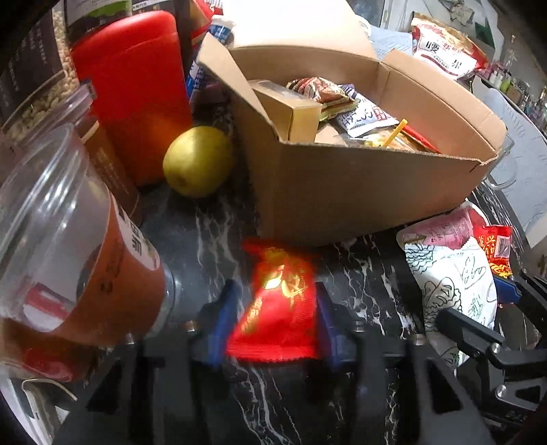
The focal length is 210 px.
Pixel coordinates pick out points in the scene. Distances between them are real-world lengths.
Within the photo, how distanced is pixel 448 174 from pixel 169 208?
0.20 metres

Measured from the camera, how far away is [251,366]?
10.3cm

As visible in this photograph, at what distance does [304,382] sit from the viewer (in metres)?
0.10

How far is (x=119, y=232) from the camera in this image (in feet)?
0.23

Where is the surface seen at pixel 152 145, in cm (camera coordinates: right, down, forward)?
(-9.6, -6.9, 13.9)

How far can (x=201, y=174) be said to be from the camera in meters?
0.13

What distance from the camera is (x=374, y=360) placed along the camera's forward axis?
56 millimetres

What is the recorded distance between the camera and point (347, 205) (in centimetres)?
10.2

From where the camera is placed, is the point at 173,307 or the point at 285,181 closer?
the point at 285,181

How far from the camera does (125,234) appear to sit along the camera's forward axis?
7.6cm

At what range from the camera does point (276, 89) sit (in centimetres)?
18.2

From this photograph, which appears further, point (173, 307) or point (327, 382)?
point (173, 307)

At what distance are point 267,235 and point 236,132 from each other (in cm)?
15.2

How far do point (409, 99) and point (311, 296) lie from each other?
0.29 metres

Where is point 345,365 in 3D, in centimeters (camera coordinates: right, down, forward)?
(2.6, 4.8, 6.1)

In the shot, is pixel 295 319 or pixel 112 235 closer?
pixel 112 235

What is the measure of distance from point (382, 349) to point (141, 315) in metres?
0.11

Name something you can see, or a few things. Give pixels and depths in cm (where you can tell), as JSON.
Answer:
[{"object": "red canister", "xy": [133, 92], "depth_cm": 9.6}, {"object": "small red snack packet", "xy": [277, 308], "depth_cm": 9.0}, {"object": "open cardboard box", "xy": [342, 192], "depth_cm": 9.0}, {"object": "yellow-green fruit", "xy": [197, 161], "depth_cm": 12.6}, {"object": "white bread-print snack bag", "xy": [455, 288]}]
